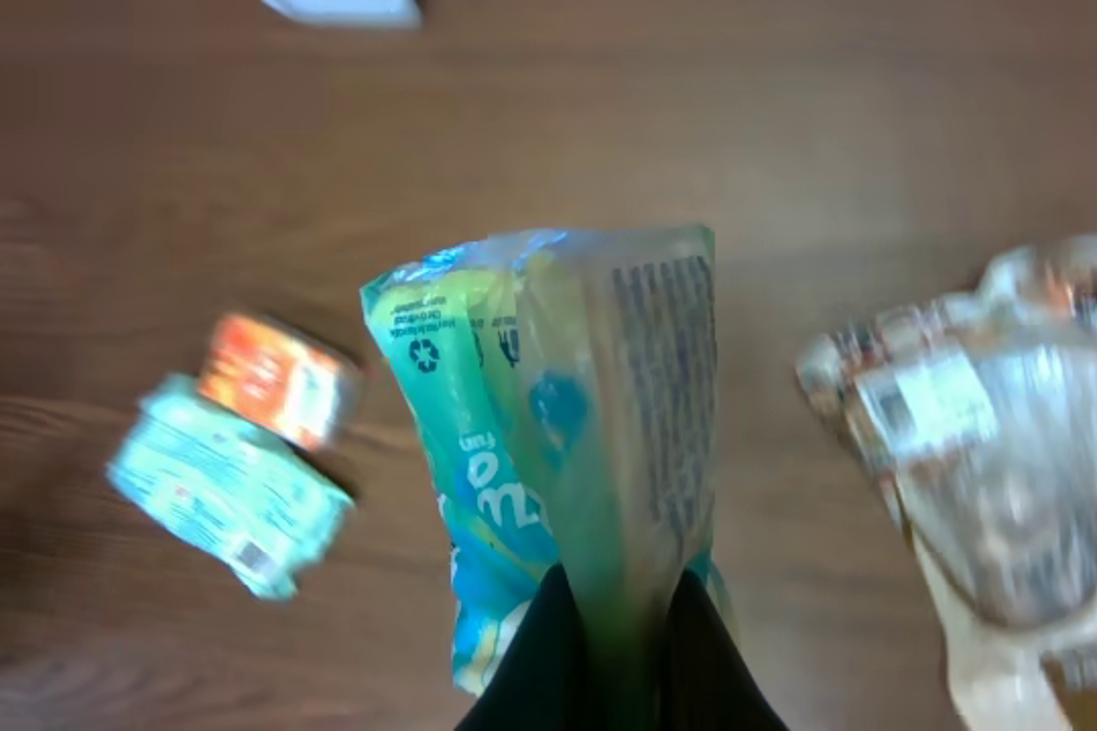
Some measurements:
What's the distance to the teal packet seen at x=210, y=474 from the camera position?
36.0 centimeters
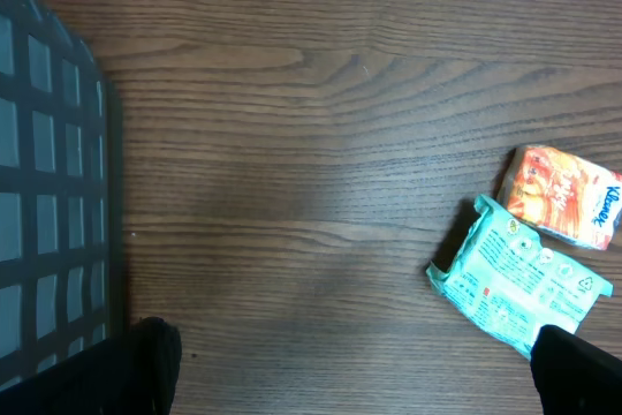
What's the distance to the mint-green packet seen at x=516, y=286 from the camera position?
25.0 centimeters
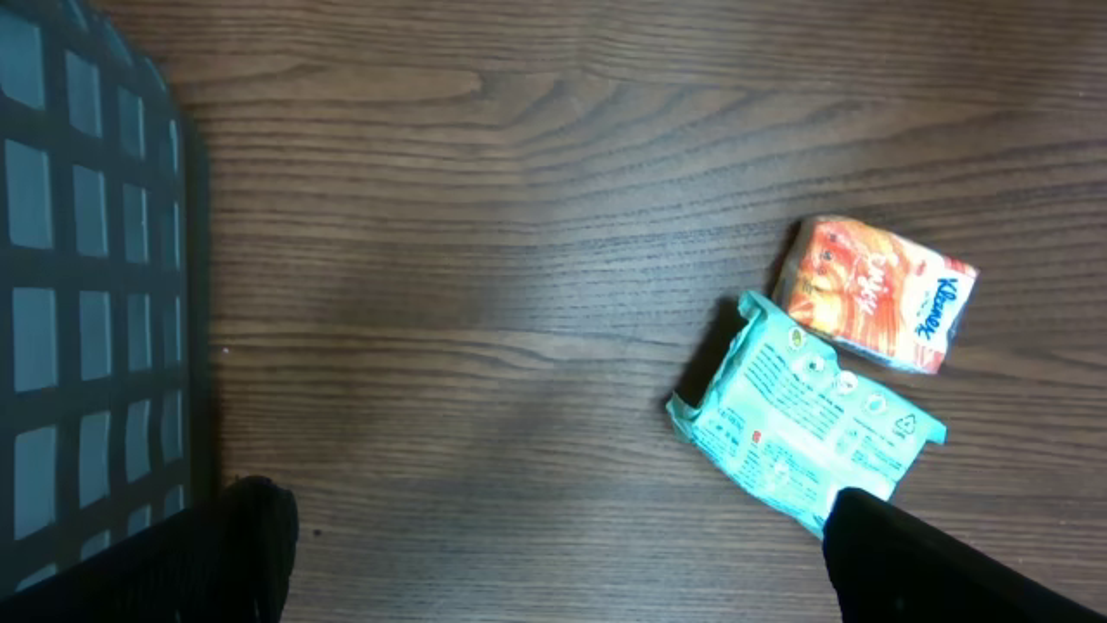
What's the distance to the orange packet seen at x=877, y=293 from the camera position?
25.0 centimeters
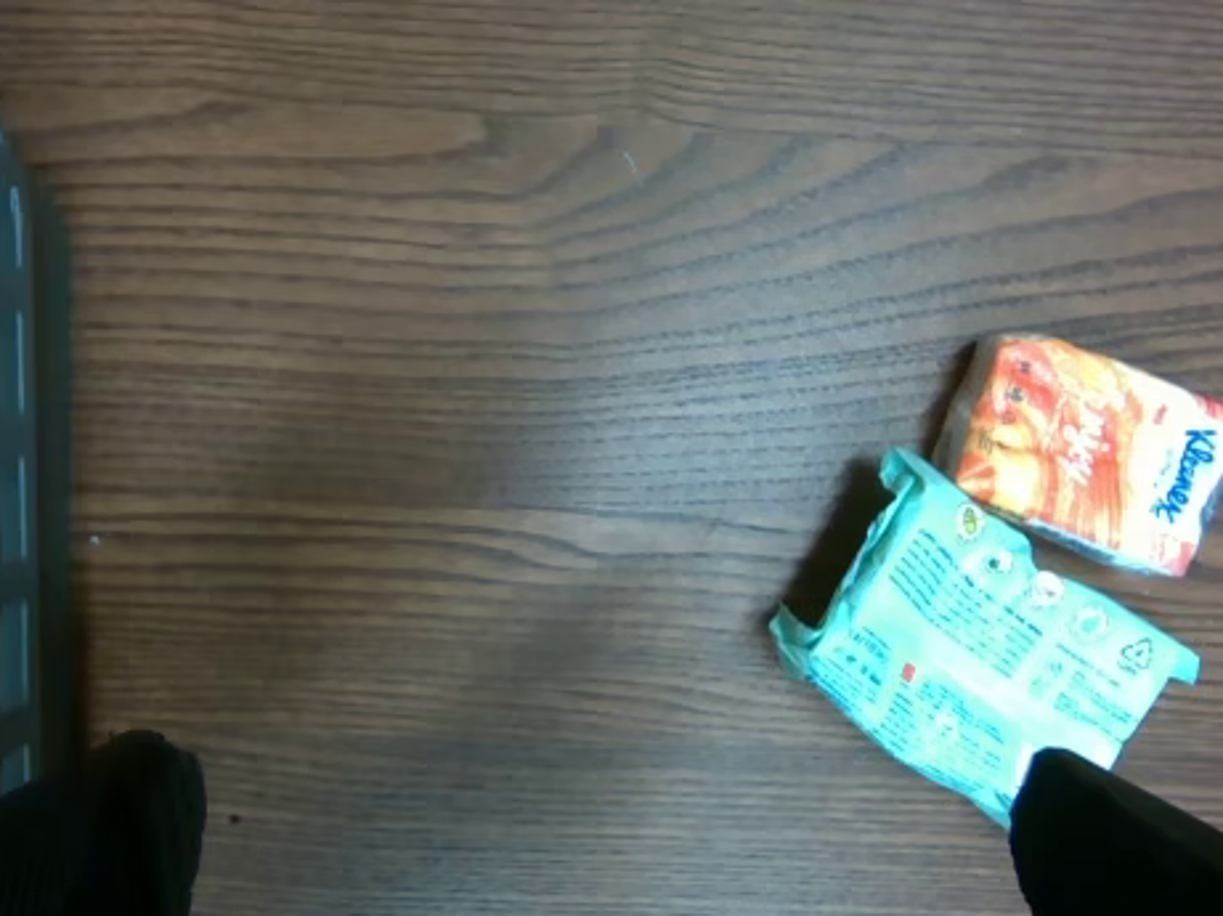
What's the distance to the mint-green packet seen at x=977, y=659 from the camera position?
25.0 centimeters
